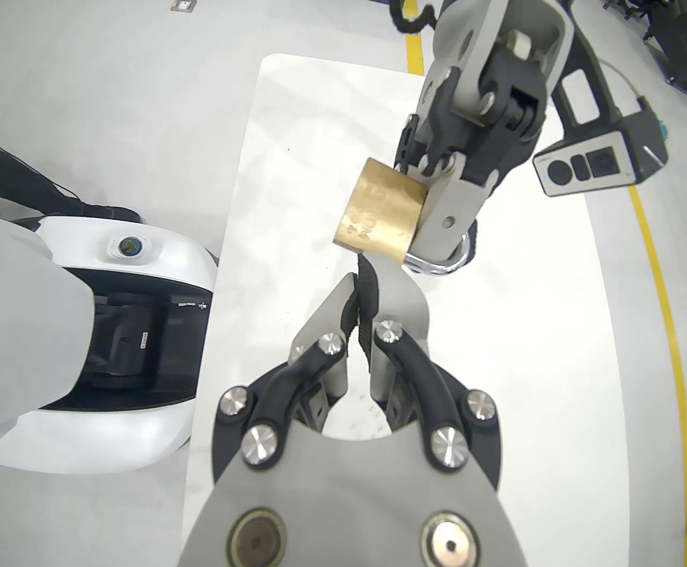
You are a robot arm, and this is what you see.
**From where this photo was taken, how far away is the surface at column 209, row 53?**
Somewhere near 127.6 centimetres.

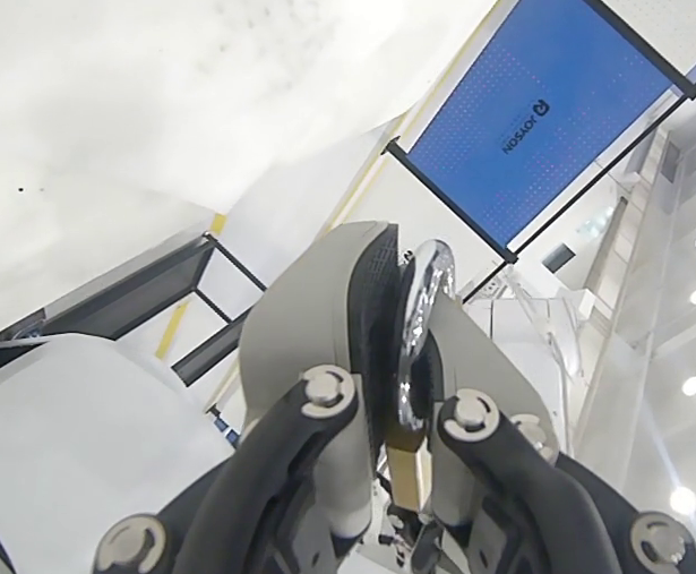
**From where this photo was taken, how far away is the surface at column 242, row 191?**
Somewhere near 44.1 centimetres.

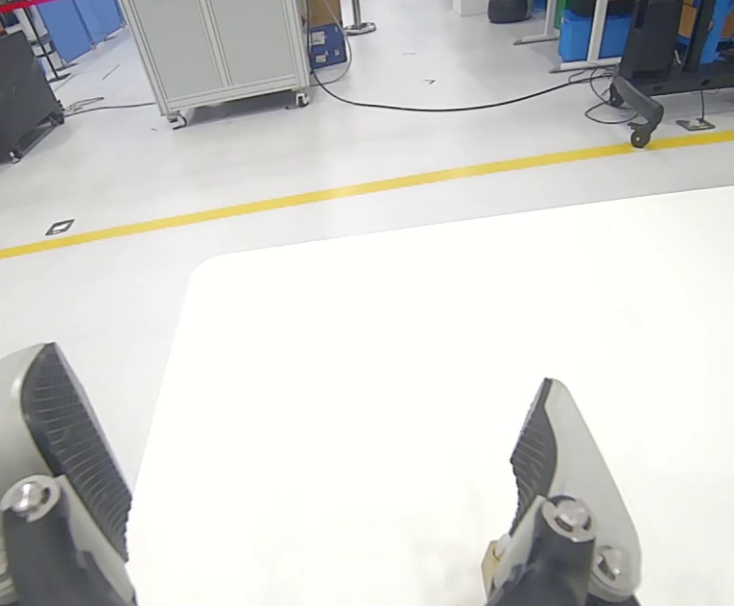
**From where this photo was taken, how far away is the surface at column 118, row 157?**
Somewhere near 277.9 centimetres.

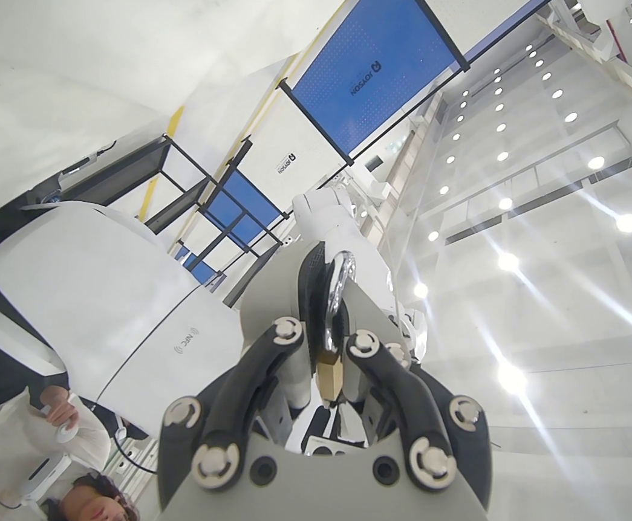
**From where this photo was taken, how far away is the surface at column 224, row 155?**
Somewhere near 414.8 centimetres.

